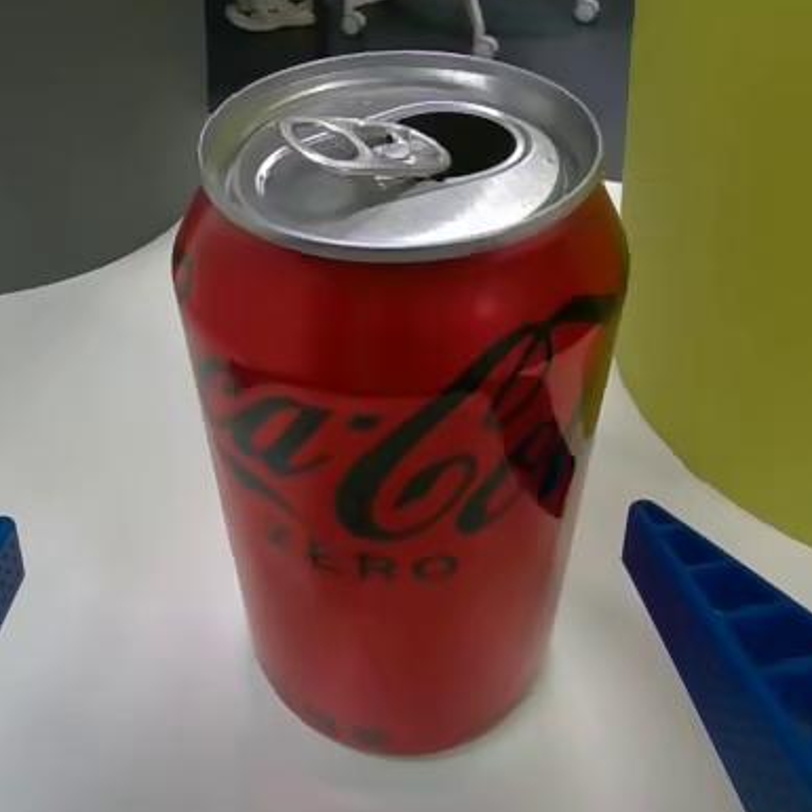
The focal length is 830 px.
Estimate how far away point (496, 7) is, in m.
2.373
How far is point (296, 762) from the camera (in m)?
0.164
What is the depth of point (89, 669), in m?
0.181
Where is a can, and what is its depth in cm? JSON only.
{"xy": [399, 403], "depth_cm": 9.9}
